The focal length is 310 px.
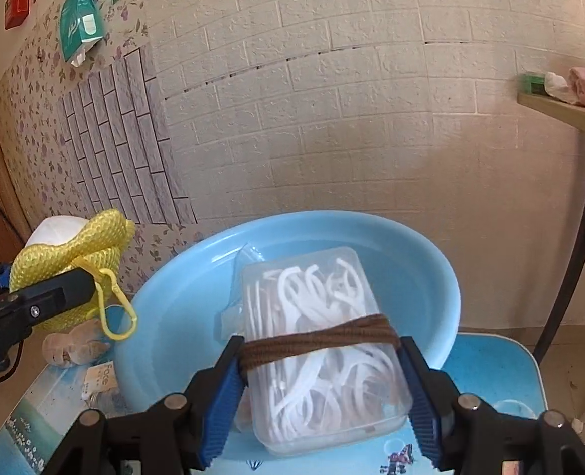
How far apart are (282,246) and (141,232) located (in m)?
0.948

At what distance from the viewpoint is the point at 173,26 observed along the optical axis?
634 mm

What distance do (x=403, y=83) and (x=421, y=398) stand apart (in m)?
0.626

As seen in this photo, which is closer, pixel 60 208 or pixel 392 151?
pixel 392 151

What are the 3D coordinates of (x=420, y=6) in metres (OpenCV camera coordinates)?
(0.237, -0.472, 0.447)

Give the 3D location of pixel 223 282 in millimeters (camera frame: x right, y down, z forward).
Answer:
(-72, 46, 311)

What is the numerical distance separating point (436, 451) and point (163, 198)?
1018mm

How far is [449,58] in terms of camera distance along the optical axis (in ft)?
1.589

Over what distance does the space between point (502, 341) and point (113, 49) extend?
1148 millimetres

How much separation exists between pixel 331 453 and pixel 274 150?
0.667 m

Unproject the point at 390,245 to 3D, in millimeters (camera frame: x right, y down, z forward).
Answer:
(85, 6, 260)

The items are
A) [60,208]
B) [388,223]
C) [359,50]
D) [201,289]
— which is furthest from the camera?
[60,208]

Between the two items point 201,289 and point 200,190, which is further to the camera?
point 200,190

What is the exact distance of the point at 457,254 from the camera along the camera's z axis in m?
0.690

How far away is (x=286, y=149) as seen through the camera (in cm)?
72.0

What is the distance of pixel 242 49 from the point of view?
0.623 metres

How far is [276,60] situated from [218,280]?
53.9 cm

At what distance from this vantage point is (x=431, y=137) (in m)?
0.584

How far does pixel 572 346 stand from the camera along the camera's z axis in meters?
0.633

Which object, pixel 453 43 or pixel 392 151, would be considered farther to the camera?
pixel 392 151

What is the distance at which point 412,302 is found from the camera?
0.217m

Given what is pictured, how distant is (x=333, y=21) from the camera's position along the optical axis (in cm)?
52.8

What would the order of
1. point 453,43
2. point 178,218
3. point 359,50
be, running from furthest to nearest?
point 178,218
point 359,50
point 453,43
